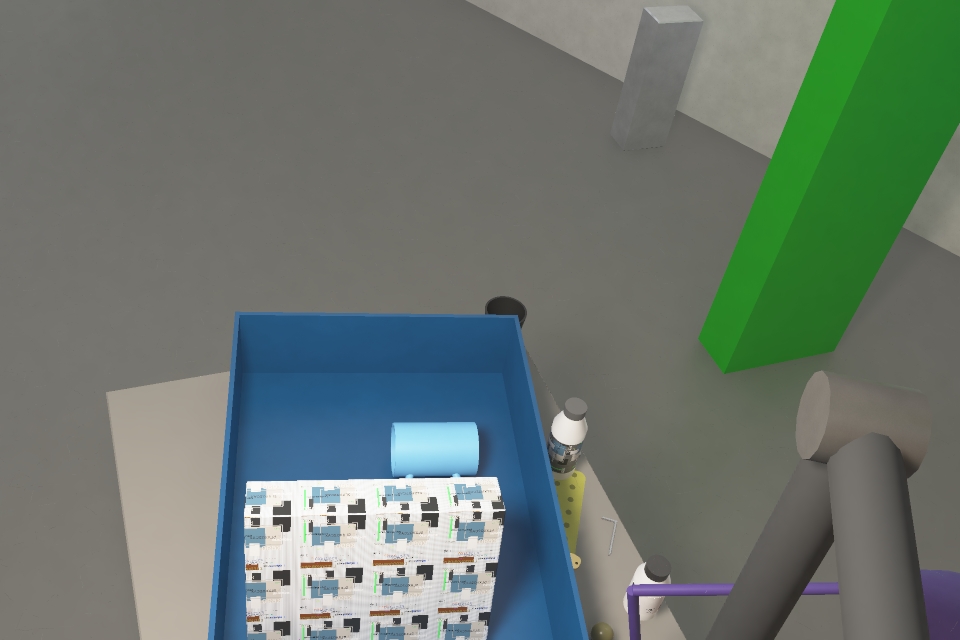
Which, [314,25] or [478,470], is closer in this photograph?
[478,470]

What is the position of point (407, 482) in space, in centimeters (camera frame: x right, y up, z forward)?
(-8.0, -17.9, 105.7)

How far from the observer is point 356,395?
1.400 metres

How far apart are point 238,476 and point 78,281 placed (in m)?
1.532

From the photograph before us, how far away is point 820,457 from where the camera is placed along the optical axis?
0.635 meters

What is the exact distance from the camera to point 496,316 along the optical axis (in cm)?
139.0

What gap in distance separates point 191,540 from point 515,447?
455mm

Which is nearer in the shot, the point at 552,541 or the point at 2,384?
the point at 552,541

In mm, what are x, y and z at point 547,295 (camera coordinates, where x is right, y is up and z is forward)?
(196, 71, 2782)

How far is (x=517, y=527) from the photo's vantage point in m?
1.271

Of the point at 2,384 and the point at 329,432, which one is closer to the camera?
the point at 329,432

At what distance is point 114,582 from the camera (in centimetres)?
195.7

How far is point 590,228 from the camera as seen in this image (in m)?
3.044

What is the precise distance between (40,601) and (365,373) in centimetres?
97.3

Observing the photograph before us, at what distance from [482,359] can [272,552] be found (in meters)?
0.522

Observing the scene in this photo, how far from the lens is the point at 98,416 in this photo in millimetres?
2254

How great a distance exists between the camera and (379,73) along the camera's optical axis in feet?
11.691

